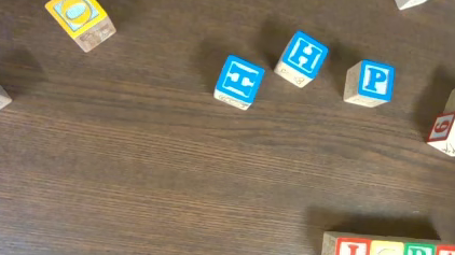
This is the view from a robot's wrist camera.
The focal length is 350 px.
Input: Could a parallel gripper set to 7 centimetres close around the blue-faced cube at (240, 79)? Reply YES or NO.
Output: YES.
